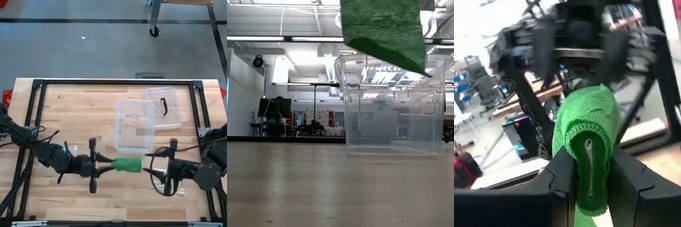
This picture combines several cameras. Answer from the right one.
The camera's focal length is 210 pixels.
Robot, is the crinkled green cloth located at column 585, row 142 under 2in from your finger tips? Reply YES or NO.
YES

